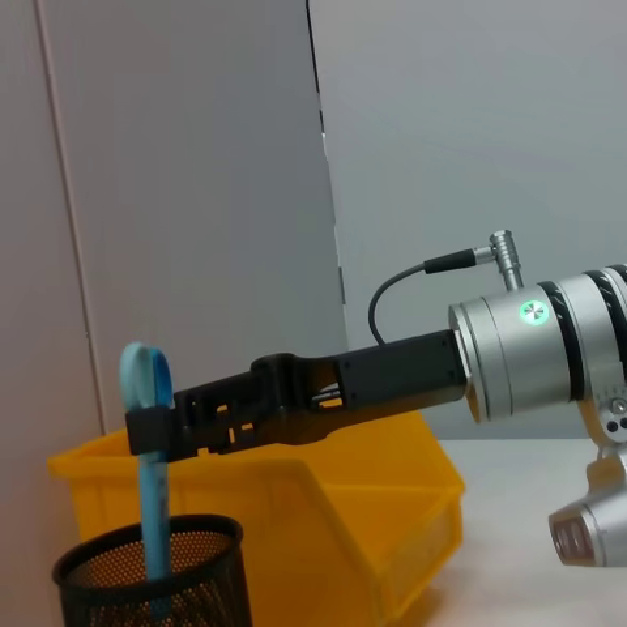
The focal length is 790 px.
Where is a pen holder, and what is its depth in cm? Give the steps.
Location: (107, 591)
Edges: (54, 570), (243, 570)
Size in the image = 243 − 54 = 189 px
Physical size ≈ 8.0 cm
Distance from the camera = focal length × physical size / size in the image = 790 × 8.0 / 189 = 33.4 cm
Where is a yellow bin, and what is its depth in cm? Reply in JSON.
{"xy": [345, 486], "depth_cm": 55.8}
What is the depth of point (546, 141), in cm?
89.9
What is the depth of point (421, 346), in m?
0.38
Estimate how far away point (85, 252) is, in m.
0.55
